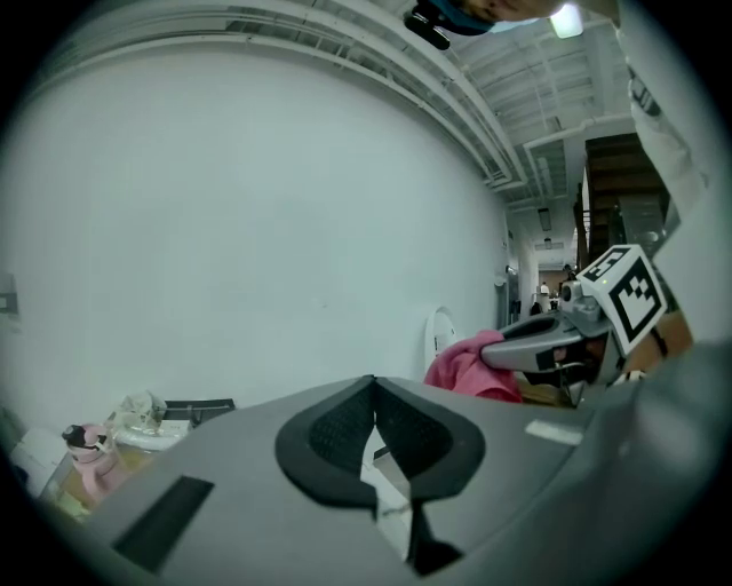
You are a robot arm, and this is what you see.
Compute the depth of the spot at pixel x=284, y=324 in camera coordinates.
It's roughly 64.2 cm from the lens.
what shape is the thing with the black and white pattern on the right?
it's shaped like a cube.
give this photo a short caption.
two grippers at work beside a plain white wall.
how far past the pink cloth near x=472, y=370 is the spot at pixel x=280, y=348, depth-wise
Approximately 47.3 cm.
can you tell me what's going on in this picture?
it's a fisheye view from a gripper facing a big white wall, with another gripper on the right by some pink cloth and a few items on a surface at the lower left.
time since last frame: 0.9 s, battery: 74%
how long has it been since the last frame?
0.9 s
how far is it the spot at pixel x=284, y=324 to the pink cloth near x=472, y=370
Estimated: 65.7 cm.
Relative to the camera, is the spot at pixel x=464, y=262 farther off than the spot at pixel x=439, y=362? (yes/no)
yes
